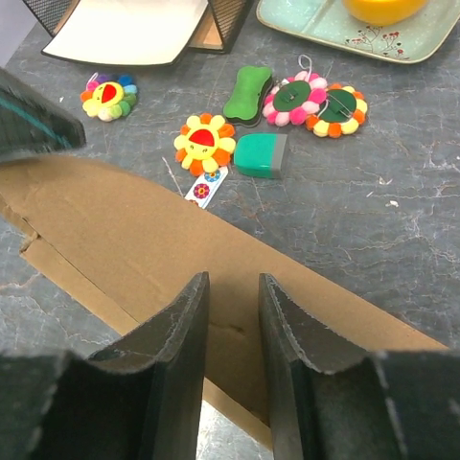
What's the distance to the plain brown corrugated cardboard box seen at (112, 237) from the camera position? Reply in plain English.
Around 16.2 cm.
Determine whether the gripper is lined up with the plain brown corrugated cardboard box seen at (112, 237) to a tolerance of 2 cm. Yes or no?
No
